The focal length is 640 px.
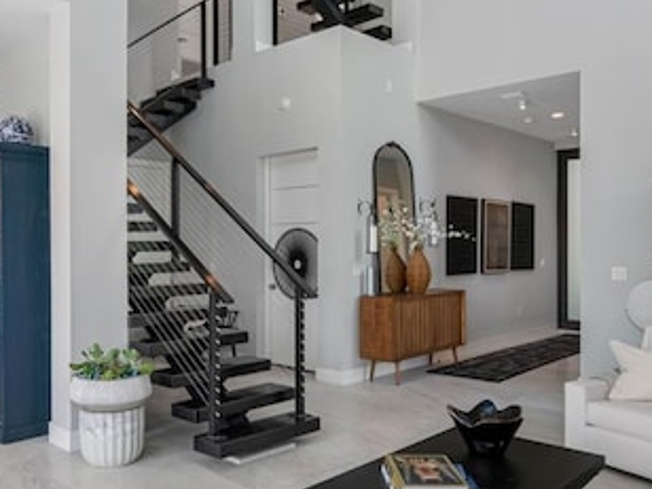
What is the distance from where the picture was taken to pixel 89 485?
347 cm

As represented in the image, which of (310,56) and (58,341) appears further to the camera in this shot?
(310,56)

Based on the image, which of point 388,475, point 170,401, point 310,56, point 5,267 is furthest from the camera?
point 310,56

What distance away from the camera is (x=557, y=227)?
10.3m

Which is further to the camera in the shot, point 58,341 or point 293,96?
point 293,96

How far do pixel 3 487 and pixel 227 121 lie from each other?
4.76 meters

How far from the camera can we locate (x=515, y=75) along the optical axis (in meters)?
6.23

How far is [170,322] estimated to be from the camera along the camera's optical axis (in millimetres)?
4630

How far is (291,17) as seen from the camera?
28.6 feet

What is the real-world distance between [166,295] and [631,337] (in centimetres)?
385

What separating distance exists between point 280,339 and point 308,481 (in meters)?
3.24

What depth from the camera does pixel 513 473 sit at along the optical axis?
254 centimetres

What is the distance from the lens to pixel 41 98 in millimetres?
4477

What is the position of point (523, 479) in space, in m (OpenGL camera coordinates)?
(0.73, -0.88, -2.47)

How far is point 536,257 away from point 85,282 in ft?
23.7

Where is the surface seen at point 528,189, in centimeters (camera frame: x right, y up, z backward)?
(290, 80, -952)

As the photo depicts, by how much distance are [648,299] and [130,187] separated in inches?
163

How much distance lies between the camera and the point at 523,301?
9325mm

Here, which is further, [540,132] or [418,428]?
[540,132]

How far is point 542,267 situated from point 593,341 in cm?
424

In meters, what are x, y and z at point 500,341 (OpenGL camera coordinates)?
(2.23, -1.26, -8.49)

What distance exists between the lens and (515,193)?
9.14 meters

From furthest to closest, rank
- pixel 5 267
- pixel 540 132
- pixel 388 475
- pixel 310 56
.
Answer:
pixel 540 132, pixel 310 56, pixel 5 267, pixel 388 475
